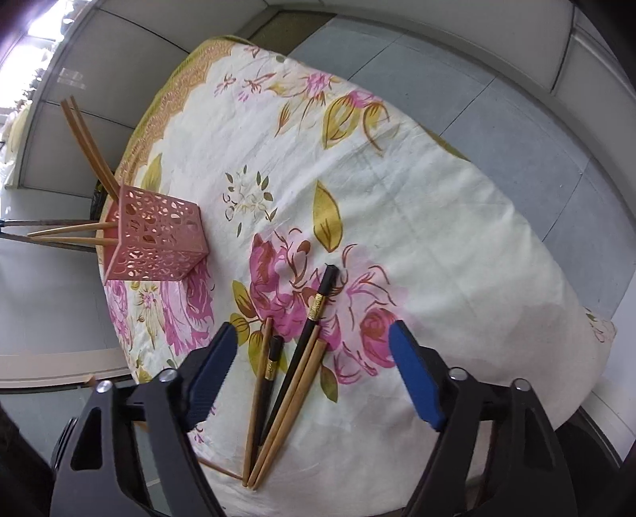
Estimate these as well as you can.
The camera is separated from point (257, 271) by 20 centimetres.
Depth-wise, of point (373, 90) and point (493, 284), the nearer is point (493, 284).
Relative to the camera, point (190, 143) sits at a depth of 28 centimetres.
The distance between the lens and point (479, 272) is 12 centimetres.
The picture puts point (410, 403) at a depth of 14 centimetres.
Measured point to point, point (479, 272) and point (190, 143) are 36 centimetres apart.
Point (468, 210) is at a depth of 13 centimetres.
